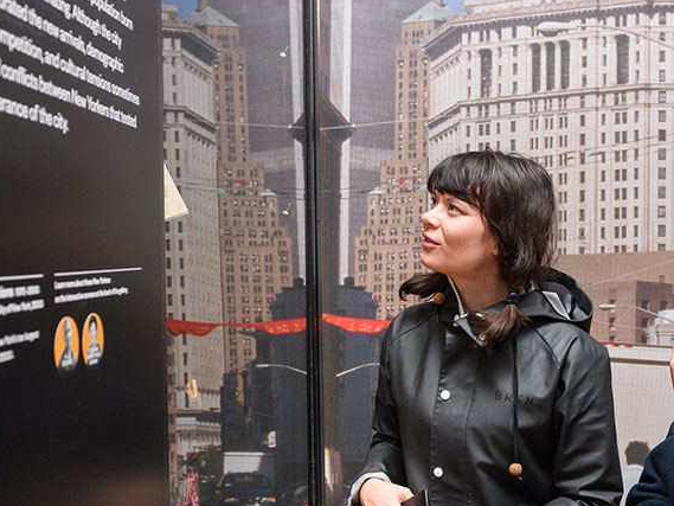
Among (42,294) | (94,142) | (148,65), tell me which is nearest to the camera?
(42,294)

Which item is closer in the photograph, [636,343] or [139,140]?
[139,140]

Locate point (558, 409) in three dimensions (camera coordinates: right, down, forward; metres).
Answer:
(0.41, 0.29, 1.51)

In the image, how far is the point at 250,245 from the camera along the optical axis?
193cm

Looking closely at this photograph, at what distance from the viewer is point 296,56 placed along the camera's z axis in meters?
2.61

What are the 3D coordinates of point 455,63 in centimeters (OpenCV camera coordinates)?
(42, -66, 295)

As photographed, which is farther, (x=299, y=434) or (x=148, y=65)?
(x=299, y=434)

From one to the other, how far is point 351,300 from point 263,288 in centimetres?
87

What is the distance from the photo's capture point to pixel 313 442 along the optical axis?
2.79 metres

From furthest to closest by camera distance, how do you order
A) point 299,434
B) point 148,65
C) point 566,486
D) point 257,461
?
1. point 299,434
2. point 257,461
3. point 566,486
4. point 148,65

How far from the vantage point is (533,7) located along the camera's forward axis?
2.92 meters

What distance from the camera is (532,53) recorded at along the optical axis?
115 inches

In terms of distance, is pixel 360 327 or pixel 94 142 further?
pixel 360 327

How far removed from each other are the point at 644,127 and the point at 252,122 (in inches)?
60.2

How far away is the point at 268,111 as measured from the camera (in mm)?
2152

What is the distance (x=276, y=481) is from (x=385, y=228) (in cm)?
104

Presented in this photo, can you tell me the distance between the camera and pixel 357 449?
2942 mm

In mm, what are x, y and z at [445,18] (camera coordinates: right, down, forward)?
(386, -823, 2959)

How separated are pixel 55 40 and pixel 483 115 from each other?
2326 mm

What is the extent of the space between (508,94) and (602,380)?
1.62 meters

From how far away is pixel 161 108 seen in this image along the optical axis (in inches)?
44.1

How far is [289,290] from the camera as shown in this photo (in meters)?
2.47

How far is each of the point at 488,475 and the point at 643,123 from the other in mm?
1739
